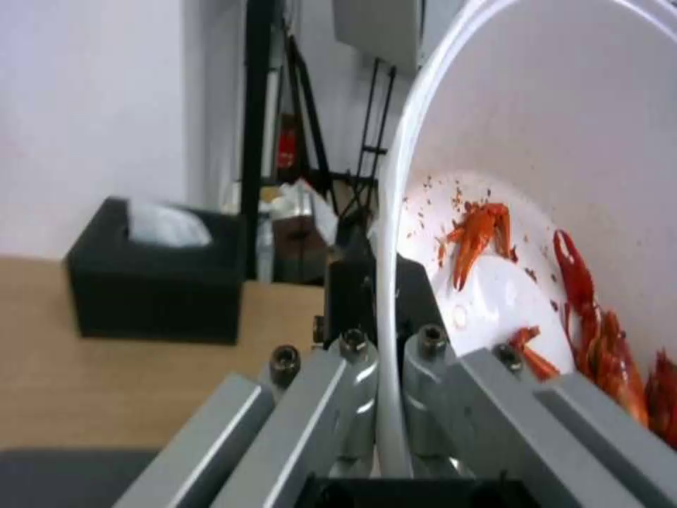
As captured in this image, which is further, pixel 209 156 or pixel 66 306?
pixel 209 156

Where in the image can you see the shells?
[600,331]

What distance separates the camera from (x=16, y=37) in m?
0.394

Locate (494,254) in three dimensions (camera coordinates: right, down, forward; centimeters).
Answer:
(9.6, 0.0, 21.0)

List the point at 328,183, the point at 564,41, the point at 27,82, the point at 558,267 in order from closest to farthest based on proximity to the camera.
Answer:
1. the point at 564,41
2. the point at 558,267
3. the point at 27,82
4. the point at 328,183

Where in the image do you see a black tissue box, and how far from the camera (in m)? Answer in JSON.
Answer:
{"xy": [159, 271], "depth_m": 0.426}

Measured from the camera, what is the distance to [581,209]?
217mm

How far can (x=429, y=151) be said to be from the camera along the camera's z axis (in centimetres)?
19.2

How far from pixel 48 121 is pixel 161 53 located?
160mm

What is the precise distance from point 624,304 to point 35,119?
0.618m

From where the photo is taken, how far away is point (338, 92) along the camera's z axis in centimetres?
271.2

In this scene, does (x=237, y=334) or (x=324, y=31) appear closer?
(x=237, y=334)

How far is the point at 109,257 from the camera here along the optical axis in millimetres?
423

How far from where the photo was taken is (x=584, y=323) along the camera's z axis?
0.209 metres

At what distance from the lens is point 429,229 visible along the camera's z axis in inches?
7.77

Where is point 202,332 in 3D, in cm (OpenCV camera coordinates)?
(-18.3, 7.9, 46.4)

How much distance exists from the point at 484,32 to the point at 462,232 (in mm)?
81

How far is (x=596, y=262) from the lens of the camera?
0.708 ft

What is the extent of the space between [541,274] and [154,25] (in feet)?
1.499
